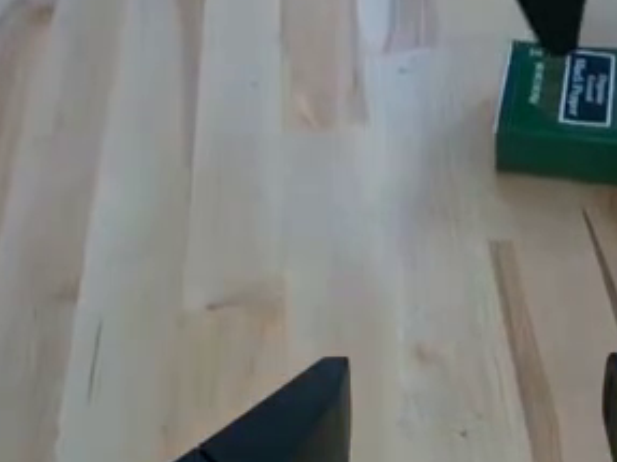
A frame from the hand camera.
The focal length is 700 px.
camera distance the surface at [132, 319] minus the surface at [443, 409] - 2.1 in
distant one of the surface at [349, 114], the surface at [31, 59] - the surface at [31, 59]
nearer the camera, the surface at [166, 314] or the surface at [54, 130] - the surface at [166, 314]
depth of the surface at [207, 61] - 15.5 in
